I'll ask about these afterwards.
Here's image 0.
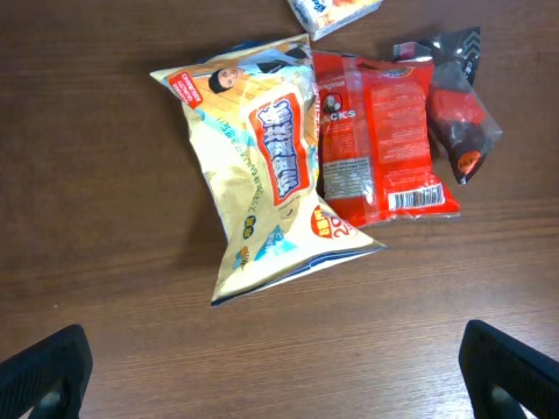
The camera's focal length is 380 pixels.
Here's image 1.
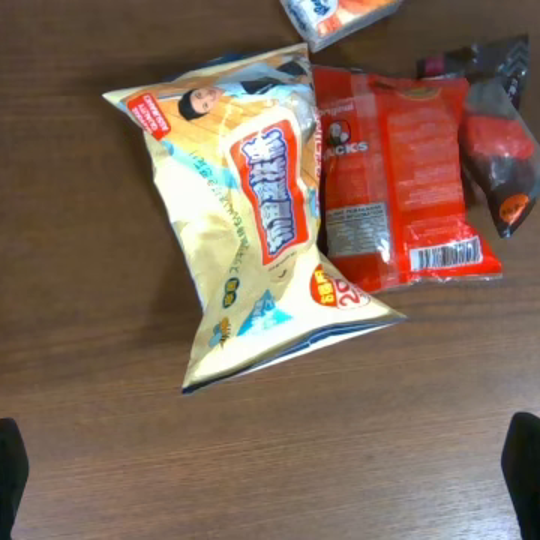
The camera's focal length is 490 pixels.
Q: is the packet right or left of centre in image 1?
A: Right.
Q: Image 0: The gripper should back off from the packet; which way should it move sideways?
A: Left.
